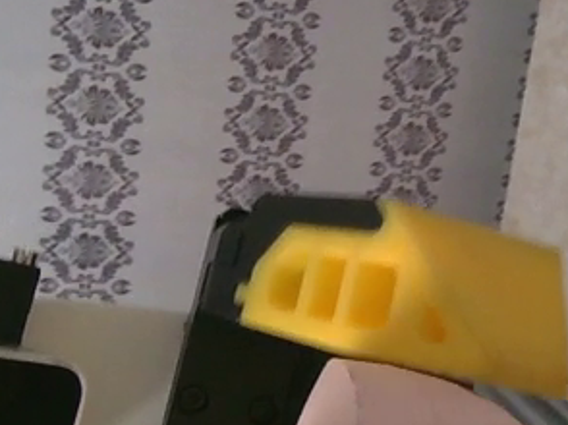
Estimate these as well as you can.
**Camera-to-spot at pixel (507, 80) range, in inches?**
It's roughly 27.4 in from the lens.

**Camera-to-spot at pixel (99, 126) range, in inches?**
It's roughly 25.1 in from the lens.

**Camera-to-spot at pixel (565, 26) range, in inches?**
It's roughly 22.5 in from the lens.

